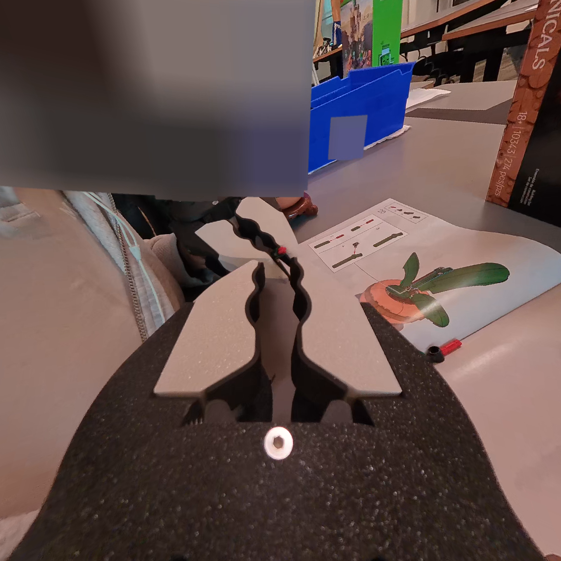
1. Is pixel (x=382, y=181) further away from the camera than pixel (x=523, y=70)? Return a boolean.
true
2. Quick one: depth of pixel (x=515, y=75)? [cm]
248.7cm
3. Roughly how far is pixel (x=244, y=212) from pixel (x=429, y=463) in the actual scene? [cm]
19.0cm
4. Can you tell how far pixel (x=429, y=463) is from the camera? [cm]
4.7cm
